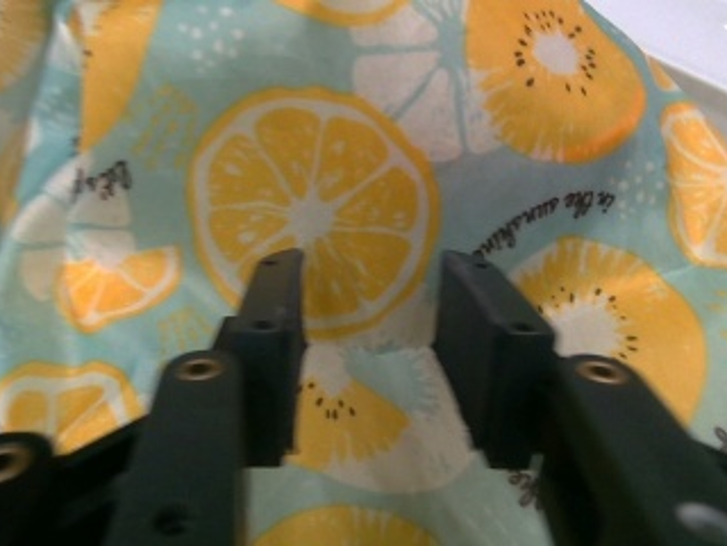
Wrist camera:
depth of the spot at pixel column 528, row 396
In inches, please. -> Approx. 2.9 inches
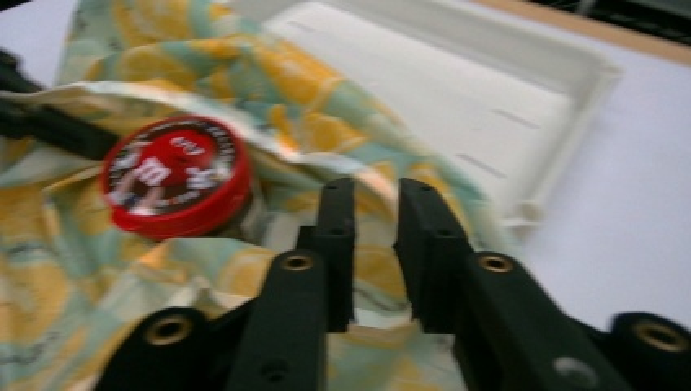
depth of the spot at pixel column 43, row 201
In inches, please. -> Approx. 8.3 inches
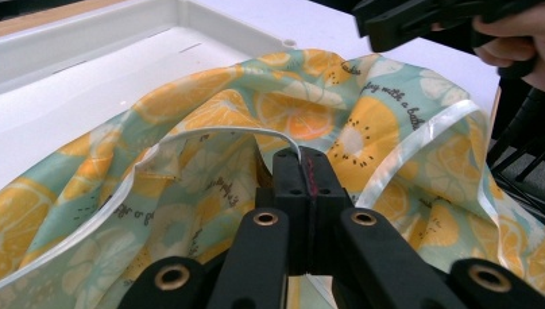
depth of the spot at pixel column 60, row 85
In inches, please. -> Approx. 11.1 inches
